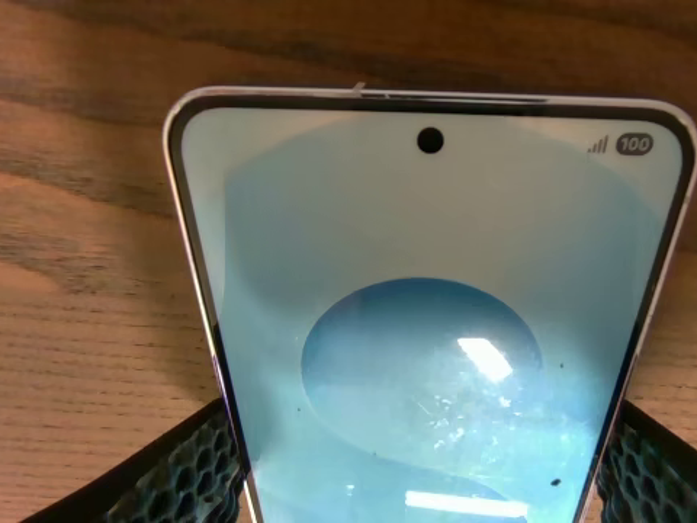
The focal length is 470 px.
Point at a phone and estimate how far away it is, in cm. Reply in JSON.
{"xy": [431, 231], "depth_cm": 6.6}
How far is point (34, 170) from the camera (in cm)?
7.0
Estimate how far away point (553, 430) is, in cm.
8.3
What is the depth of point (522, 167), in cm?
6.1
